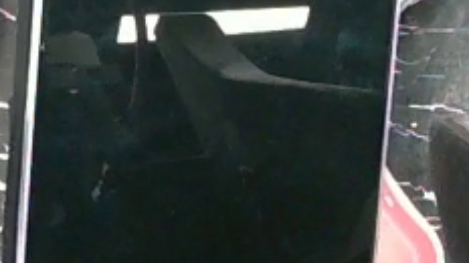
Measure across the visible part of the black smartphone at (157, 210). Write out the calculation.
Real span ≈ 7.0 cm
Endpoints: (9, 201), (374, 224)
Apparent span = √((374 - 9)² + (224 - 201)²) = 366 px
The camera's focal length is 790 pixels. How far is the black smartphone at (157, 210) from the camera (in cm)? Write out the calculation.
Distance = focal length · real span / apparent span = 790 · 7.0 / 366 = 15.1 cm
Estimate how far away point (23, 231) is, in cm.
13.8
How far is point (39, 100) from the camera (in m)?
0.138
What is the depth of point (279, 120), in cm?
14.8
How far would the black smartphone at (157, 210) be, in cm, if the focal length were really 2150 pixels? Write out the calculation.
Distance = focal length · real span / apparent span = 2150 · 7.0 / 366 = 41.1 cm
